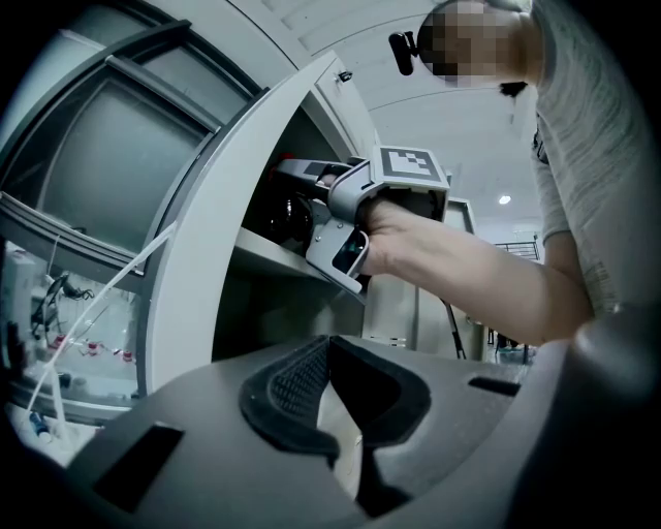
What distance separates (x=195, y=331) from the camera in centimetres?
6.1

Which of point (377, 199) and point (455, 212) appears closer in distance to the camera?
point (377, 199)

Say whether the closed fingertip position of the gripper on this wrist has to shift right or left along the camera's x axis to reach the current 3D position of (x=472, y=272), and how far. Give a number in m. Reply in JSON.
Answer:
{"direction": "right", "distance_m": 0.095}

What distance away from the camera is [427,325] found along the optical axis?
0.247 meters

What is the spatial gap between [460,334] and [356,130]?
495mm

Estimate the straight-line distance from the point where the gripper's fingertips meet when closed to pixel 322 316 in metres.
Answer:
0.239

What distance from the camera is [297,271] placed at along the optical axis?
0.726ft

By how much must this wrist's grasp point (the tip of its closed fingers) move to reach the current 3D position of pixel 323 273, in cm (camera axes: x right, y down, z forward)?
(-1.3, -4.5, 1.5)

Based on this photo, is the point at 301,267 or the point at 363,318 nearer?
the point at 301,267

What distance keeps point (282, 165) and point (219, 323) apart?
1.573 feet

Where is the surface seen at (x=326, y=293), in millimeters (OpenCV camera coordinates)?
(-7, 70, 350)

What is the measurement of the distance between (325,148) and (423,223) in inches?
10.41

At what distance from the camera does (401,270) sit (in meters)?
0.121

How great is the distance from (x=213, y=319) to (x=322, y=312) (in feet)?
0.942

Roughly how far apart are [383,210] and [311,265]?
0.077 m

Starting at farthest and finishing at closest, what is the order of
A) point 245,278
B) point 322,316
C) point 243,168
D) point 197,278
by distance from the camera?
point 245,278
point 322,316
point 243,168
point 197,278

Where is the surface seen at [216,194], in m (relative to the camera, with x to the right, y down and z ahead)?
(-0.064, -0.039, 0.073)

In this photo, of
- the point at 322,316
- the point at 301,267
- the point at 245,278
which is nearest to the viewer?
the point at 301,267

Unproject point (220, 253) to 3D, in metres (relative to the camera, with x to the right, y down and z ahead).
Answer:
(-0.061, -0.005, 0.076)

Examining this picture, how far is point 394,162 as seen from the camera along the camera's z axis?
0.120 meters

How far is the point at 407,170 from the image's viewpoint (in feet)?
0.375

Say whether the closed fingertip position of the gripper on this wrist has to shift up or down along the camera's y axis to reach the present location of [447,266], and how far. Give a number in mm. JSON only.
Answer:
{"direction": "up", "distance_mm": 51}

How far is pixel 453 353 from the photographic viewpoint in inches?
8.91

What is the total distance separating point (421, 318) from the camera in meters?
0.251

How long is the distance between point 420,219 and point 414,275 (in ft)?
0.153

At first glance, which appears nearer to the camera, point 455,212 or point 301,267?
point 301,267

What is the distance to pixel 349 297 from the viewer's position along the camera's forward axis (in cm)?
31.9
